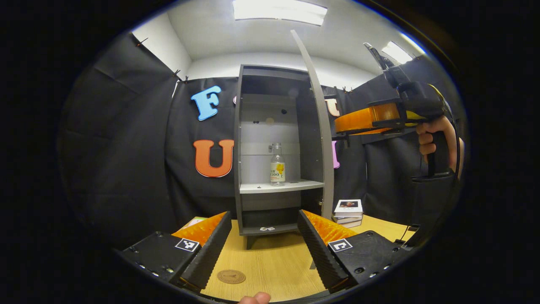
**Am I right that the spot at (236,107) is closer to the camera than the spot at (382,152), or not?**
yes

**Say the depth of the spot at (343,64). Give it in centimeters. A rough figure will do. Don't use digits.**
one hundred forty-five centimetres

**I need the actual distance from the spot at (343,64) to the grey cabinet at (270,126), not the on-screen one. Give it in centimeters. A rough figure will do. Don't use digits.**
one hundred ninety-six centimetres

